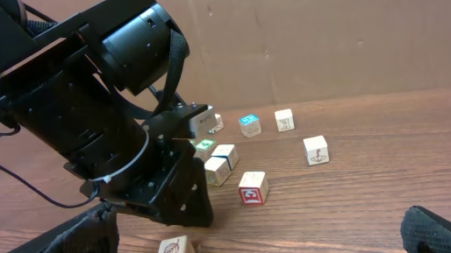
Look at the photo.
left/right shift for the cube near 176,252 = left: 92 mm
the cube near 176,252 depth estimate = 288 mm
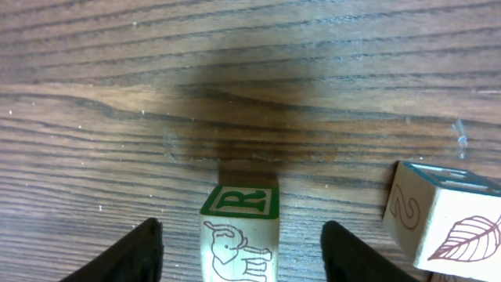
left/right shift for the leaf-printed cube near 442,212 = right: 63 mm
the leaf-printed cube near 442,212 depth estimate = 81 mm
